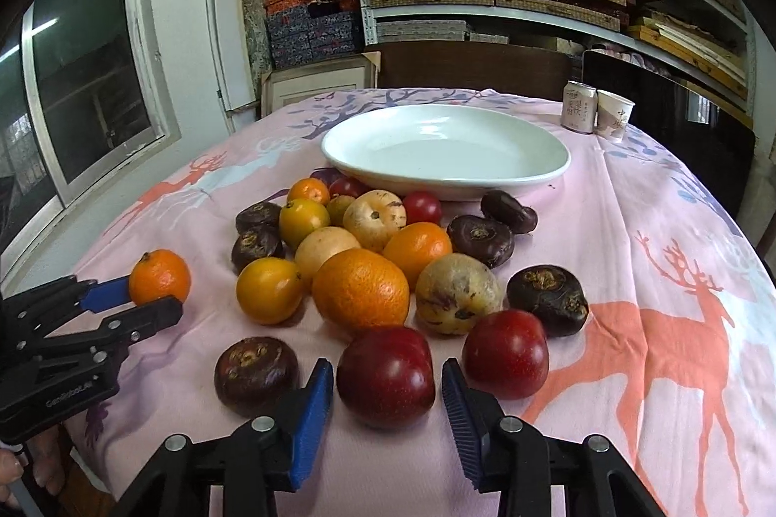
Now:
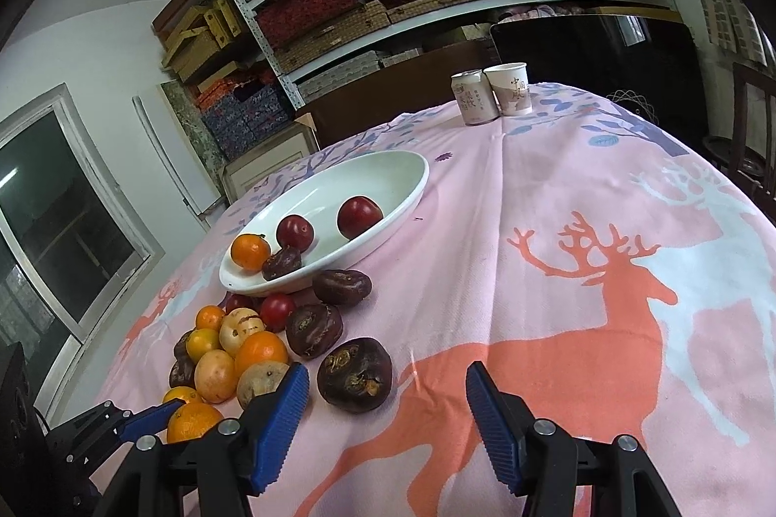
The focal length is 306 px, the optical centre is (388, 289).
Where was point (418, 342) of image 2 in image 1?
[588, 289]
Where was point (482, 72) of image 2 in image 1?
[596, 91]
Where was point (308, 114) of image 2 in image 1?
[377, 53]
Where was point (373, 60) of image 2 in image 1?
[462, 29]
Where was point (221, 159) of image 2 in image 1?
[268, 65]
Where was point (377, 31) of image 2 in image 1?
[478, 6]
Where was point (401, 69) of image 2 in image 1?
[486, 48]
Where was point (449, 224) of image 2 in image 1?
[581, 203]
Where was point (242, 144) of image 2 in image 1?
[296, 58]
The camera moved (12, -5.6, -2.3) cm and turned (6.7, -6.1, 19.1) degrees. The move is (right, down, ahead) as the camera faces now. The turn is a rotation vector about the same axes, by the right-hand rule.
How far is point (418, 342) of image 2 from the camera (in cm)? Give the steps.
Same point in image 1: (588, 289)
Lens distortion: too large to triangulate
Depth ≈ 17.1 cm
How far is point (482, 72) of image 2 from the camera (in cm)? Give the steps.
Same point in image 1: (596, 91)
Lens distortion: too large to triangulate
Depth ≈ 38.8 cm
